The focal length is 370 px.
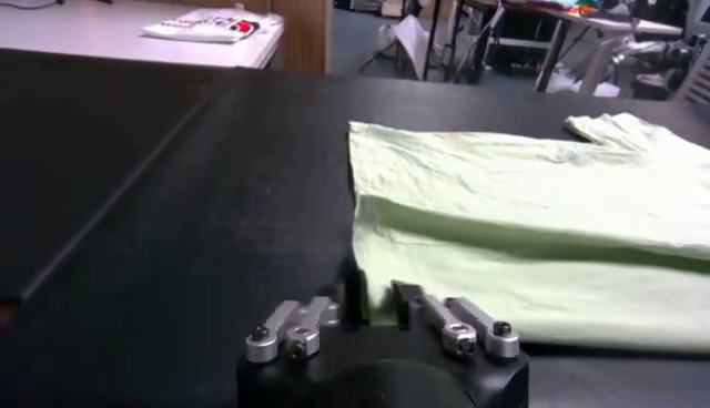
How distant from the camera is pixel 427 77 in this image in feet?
10.85

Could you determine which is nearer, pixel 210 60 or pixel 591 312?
pixel 591 312

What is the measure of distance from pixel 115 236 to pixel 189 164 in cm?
11.5

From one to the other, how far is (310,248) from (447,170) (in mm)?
188

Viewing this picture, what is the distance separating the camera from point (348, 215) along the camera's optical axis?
1.077 feet

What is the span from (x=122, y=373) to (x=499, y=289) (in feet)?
0.82

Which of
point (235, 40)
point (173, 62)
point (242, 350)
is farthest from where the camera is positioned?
point (235, 40)

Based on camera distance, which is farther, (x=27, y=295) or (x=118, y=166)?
(x=118, y=166)

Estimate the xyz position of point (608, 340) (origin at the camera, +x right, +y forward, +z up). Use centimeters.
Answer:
(18.0, 25.6, -9.6)

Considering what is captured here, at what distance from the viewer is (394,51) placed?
3.62 metres

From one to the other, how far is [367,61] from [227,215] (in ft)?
11.69

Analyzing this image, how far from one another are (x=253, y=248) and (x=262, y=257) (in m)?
0.01

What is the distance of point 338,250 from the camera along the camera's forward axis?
0.960ft

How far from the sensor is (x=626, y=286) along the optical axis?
28.5 cm

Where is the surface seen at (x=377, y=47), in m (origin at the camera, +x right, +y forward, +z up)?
(0.233, 3.801, 1.651)

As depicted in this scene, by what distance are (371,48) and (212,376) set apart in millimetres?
4243

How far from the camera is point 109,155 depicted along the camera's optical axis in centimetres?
37.0

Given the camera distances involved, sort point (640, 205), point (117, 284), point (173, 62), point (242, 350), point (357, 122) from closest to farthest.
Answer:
point (242, 350)
point (117, 284)
point (640, 205)
point (357, 122)
point (173, 62)

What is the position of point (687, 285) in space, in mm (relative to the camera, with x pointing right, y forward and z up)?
(265, 288, -64)

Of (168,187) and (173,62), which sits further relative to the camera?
(173,62)

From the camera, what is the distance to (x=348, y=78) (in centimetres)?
63.4

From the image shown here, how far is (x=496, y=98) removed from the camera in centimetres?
61.6

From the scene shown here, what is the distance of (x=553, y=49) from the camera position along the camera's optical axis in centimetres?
223.4
